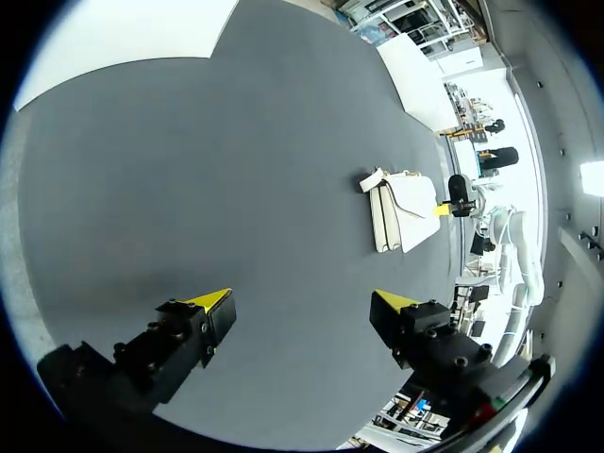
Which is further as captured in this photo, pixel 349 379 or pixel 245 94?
pixel 349 379

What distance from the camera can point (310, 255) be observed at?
27.0cm

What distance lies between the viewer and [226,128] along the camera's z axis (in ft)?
0.676

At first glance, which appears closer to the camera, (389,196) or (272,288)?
(272,288)

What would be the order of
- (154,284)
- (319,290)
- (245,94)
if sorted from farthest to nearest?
1. (319,290)
2. (245,94)
3. (154,284)

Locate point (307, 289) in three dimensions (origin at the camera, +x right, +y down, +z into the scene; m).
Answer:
(0.008, 0.089, 0.265)

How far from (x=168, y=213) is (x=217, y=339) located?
0.473ft

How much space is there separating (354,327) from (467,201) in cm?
40.7

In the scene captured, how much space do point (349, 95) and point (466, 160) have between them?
1.483m

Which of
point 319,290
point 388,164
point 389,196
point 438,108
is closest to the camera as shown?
point 319,290

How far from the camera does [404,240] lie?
31.7 centimetres

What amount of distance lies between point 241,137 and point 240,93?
68mm

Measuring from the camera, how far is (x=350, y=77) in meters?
0.358

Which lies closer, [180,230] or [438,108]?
[180,230]

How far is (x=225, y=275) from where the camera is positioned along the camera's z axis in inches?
7.98

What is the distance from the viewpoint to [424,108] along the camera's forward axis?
47.1cm

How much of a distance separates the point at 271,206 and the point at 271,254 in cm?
5.8

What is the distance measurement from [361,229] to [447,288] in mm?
808

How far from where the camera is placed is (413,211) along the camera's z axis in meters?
0.334

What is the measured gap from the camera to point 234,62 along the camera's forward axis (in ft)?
0.674

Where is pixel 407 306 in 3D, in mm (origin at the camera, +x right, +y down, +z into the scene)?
(48, 37, 77)

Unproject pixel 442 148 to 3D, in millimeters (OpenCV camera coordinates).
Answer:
(729, -395, 794)

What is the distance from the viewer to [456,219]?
87.4 cm
